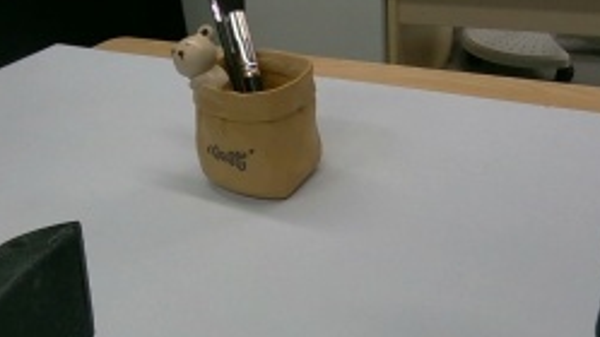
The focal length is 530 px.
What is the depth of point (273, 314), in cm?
26.2
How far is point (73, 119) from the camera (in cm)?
48.8
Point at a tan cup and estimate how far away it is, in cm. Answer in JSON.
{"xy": [259, 140], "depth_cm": 31.6}
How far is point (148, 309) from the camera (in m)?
0.27
